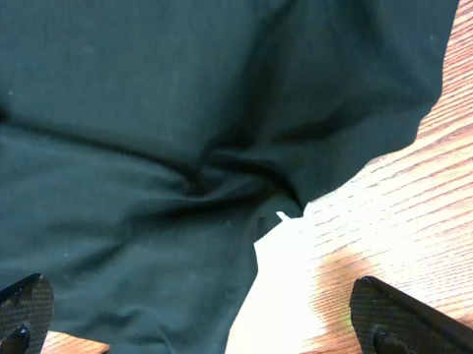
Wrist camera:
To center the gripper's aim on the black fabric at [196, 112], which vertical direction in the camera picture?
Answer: I'd say up.
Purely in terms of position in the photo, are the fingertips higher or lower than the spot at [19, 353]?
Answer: The fingertips are higher in the photo.
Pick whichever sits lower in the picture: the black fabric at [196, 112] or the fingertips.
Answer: The fingertips are lower in the picture.
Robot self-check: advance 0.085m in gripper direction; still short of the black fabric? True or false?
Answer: True
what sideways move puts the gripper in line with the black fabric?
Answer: My estimate is 0.004m to the left.
